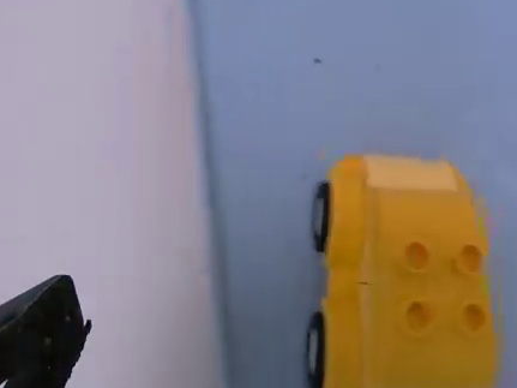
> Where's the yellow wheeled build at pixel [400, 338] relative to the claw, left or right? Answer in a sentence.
The lateral correction needed for the yellow wheeled build at pixel [400, 338] is to the right.
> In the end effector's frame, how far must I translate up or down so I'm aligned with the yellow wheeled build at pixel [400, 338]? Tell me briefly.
You'd move 0.035 m down.
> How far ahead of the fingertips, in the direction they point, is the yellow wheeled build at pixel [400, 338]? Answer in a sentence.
The remaining forward travel before the fingers are even with the yellow wheeled build at pixel [400, 338] is 0.020 m.
